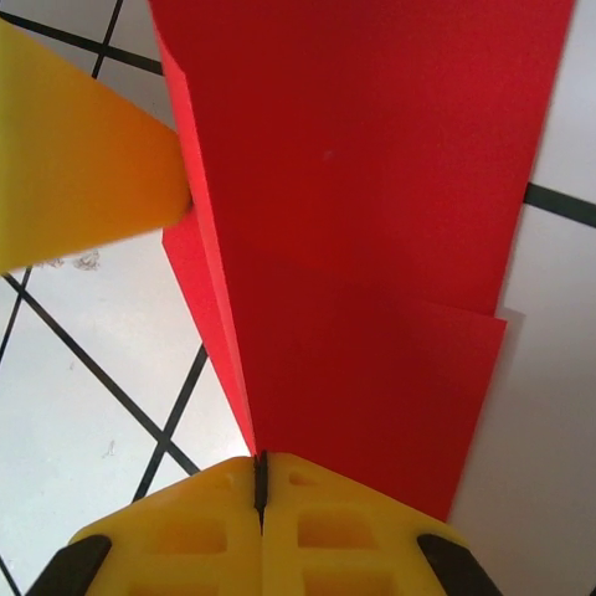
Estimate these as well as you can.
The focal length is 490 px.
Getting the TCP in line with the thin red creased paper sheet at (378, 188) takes 2.4 cm to the right and 4.8 cm up.
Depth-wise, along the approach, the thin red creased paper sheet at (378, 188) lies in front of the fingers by 3.4 cm.
